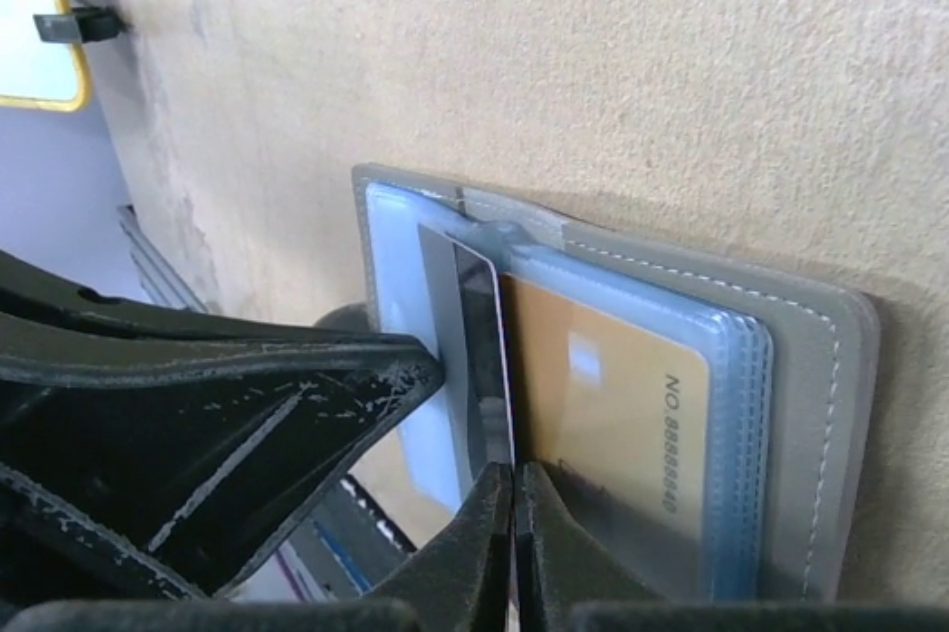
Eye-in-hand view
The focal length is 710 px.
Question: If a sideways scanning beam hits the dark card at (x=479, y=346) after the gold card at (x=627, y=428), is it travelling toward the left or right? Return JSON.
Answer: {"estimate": "left"}

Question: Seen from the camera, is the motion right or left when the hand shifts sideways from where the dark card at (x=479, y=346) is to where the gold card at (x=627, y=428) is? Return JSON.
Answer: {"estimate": "right"}

